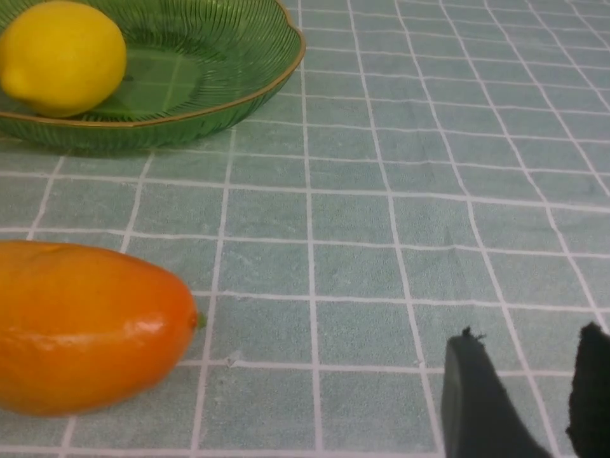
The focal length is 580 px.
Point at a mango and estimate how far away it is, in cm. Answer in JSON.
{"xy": [32, 325], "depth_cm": 19.0}
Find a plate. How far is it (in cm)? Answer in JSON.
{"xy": [243, 70], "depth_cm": 42.2}
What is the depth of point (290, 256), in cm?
29.7
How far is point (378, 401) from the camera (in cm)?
23.9
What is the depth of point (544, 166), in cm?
37.7
